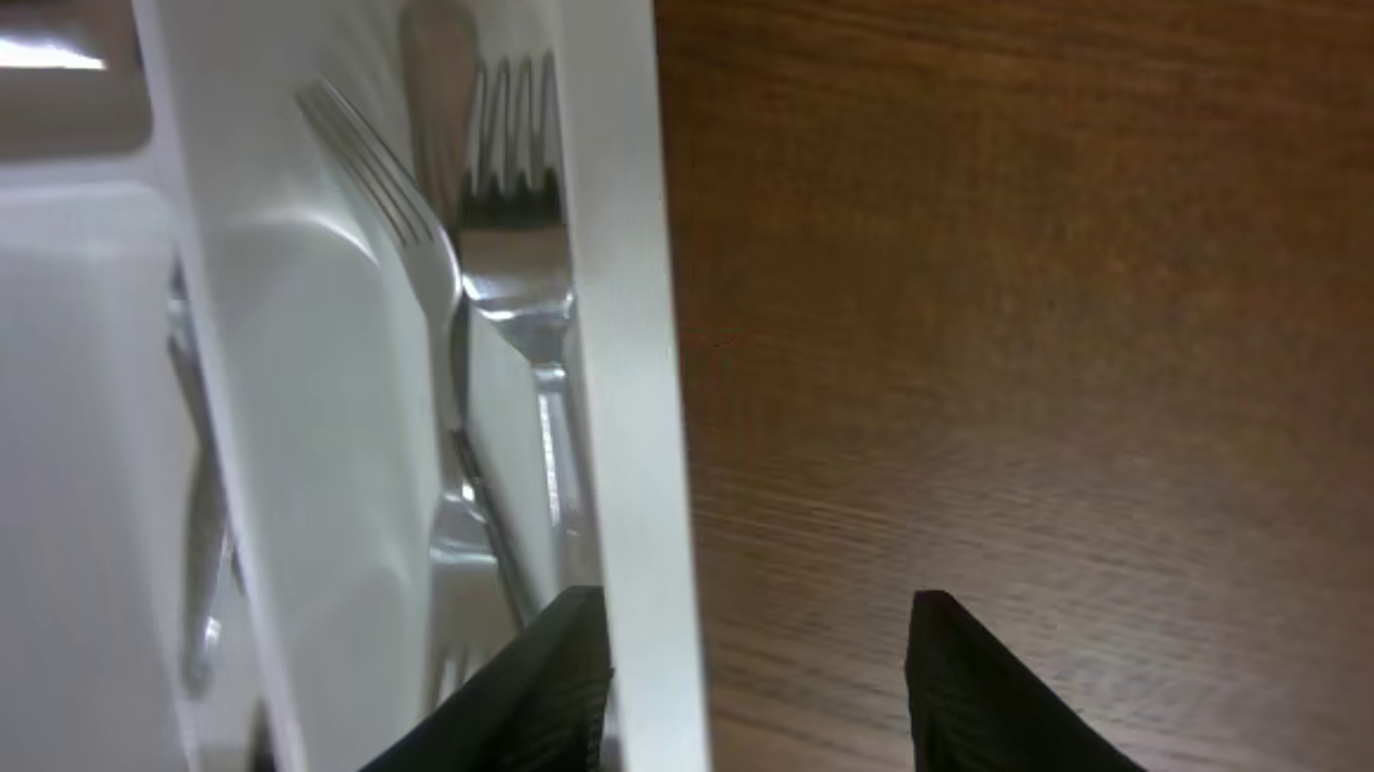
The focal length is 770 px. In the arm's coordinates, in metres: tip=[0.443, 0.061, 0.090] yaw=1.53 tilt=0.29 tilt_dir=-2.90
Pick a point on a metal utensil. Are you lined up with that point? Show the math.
Metal utensil: at (515, 253)
Spot straight below the gripper: (783, 425)
Gap right in the image ≈ -0.063 m
Gap up in the image ≈ 0.042 m
Image right, in the arm's axes = (cos(yaw), sin(yaw)) = (cos(1.53), sin(1.53)) = (0.041, 0.999)
Image up, in the arm's axes = (-sin(yaw), cos(yaw)) = (-0.999, 0.041)
Move = gap right × image right + gap up × image up = -0.063 × (0.041, 0.999) + 0.042 × (-0.999, 0.041) = (-0.045, -0.061) m
Target = tip + move = (0.443, 0.061) + (-0.045, -0.061) = (0.398, 0.000) m
Distance to move = √((-0.045)² + (-0.061)²) = 0.076 m
Lined up (within 0.02 m)? 0.076 ≥ 0.02, so no
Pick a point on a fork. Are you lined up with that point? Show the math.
Fork: at (480, 586)
Spot straight below the gripper: (783, 425)
Gap right in the image ≈ -0.079 m
Gap up in the image ≈ -0.044 m
Image right, in the arm's axes = (cos(yaw), sin(yaw)) = (cos(1.53), sin(1.53)) = (0.041, 0.999)
Image up, in the arm's axes = (-sin(yaw), cos(yaw)) = (-0.999, 0.041)
Move = gap right × image right + gap up × image up = -0.079 × (0.041, 0.999) + (-0.044) × (-0.999, 0.041) = (0.041, -0.081) m
Target = tip + move = (0.443, 0.061) + (0.041, -0.081) = (0.484, -0.020) m
Distance to move = √(0.041² + (-0.081)²) = 0.091 m
Lined up (within 0.02 m)? 0.091 ≥ 0.02, so no
